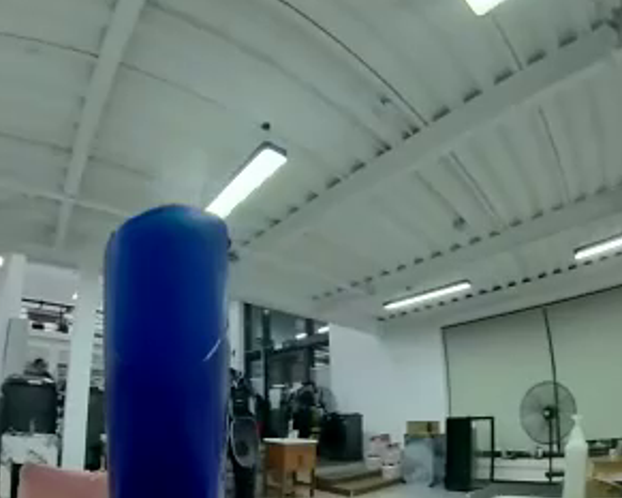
| shallower of the spot at (x=347, y=370) and the spot at (x=377, y=259) | the spot at (x=377, y=259) |
| estimated depth of the spot at (x=434, y=343) | 5.3 m |
| viewer distance to the spot at (x=107, y=80) | 1.5 m |
| depth at the spot at (x=71, y=116) | 1.7 m |
